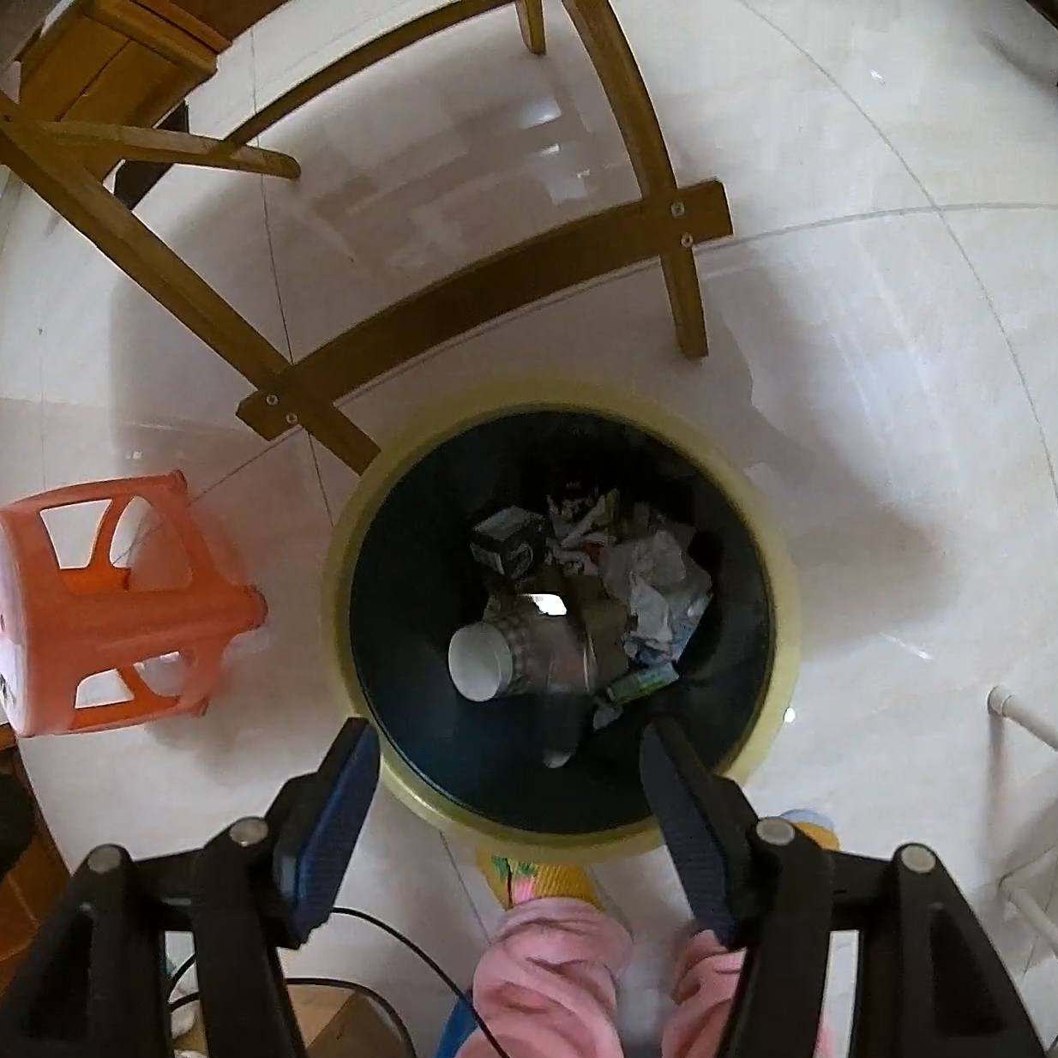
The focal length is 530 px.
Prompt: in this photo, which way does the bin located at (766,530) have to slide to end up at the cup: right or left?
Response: left

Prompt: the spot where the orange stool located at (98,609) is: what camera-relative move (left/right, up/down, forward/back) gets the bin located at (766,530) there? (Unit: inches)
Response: 20.1 inches left, then 1.7 inches down, then 7.8 inches forward

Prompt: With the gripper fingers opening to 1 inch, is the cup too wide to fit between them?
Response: yes

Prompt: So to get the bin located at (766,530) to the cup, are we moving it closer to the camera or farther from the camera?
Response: farther

